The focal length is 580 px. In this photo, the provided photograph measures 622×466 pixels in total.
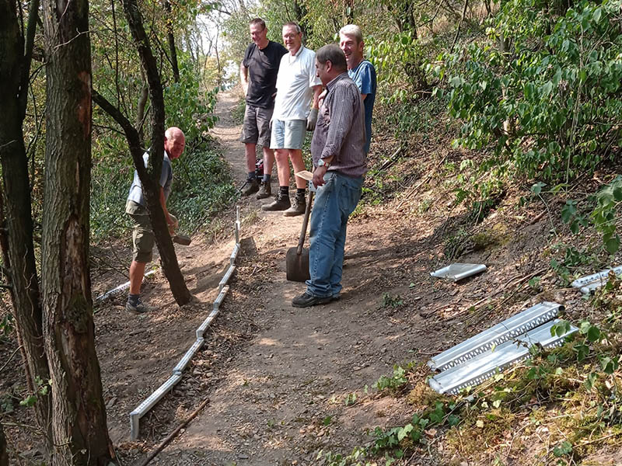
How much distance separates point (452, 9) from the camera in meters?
7.71

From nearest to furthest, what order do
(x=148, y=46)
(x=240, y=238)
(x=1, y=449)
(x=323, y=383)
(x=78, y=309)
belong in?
(x=1, y=449), (x=78, y=309), (x=323, y=383), (x=148, y=46), (x=240, y=238)

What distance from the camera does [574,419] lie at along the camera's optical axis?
9.02ft

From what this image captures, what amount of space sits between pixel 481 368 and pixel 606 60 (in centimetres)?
235

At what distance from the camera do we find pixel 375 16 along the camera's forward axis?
34.4ft

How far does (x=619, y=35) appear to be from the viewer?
13.9 ft

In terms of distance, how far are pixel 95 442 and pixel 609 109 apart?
4.38m

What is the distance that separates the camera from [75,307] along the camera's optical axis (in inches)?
130

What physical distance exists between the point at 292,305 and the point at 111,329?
2208mm

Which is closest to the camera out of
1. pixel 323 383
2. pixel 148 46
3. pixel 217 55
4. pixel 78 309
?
pixel 78 309

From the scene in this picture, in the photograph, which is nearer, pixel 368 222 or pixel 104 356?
pixel 104 356

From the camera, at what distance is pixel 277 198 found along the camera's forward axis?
7.85 metres

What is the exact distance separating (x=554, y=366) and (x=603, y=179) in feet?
8.98

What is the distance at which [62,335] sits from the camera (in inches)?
130

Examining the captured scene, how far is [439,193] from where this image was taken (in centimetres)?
759

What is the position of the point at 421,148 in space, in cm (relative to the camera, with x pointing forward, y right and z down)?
(941, 180, -138)

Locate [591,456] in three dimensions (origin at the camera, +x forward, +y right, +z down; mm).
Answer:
(2543, 1249, 996)

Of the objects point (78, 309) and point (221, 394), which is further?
point (221, 394)

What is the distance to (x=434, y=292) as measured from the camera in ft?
16.7

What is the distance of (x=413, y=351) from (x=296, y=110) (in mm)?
3973

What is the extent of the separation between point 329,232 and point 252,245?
7.01ft

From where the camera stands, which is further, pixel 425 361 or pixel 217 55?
pixel 217 55

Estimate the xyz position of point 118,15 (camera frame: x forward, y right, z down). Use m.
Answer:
(7.44, -2.46, -2.78)
